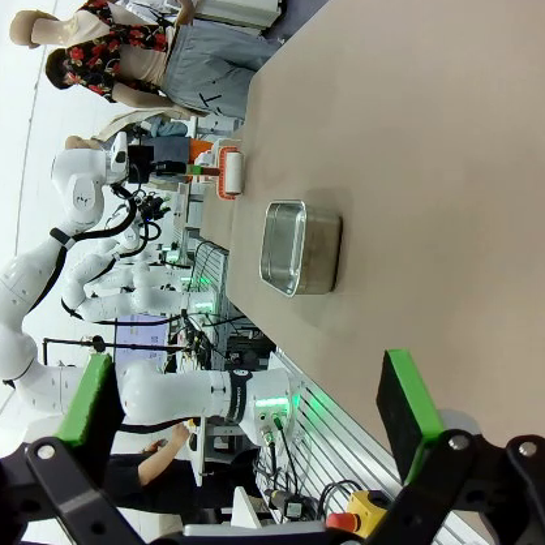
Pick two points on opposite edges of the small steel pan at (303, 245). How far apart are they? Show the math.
Actual span ≈ 11.7 cm
Opposite edges: (295, 294), (306, 202)
Apparent span = √((306 − 295)² + (294 − 202)²) = 93 px
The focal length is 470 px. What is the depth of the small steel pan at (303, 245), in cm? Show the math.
Distance from the camera = focal length × actual span / apparent span = 470 × 11.7 / 93 = 59.1 cm
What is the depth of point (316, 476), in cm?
90.4
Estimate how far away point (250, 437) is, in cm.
107.5
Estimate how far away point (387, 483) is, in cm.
66.4
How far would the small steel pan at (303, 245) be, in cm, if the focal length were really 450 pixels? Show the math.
Distance from the camera = focal length × actual span / apparent span = 450 × 11.7 / 93 = 56.6 cm
